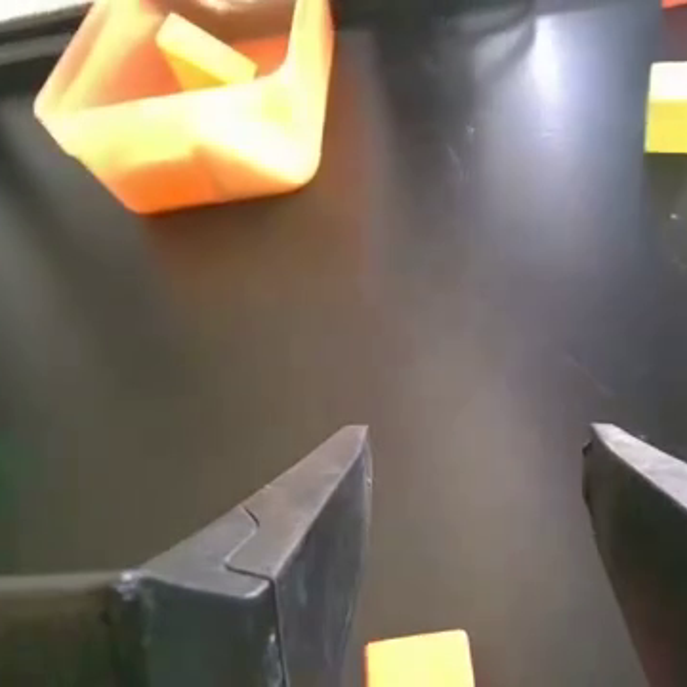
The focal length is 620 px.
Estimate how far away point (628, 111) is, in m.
0.329
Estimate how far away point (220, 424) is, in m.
0.252
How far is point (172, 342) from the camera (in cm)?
28.3
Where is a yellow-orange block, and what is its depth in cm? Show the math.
Position in the image: (418, 659)
Endpoints: (365, 658), (470, 658)
Apparent size = 470 - 365 = 105 px
True size ≈ 3.0 cm
Distance from the camera = focal length * true size / apparent size = 620 * 3.0 / 105 = 17.7 cm
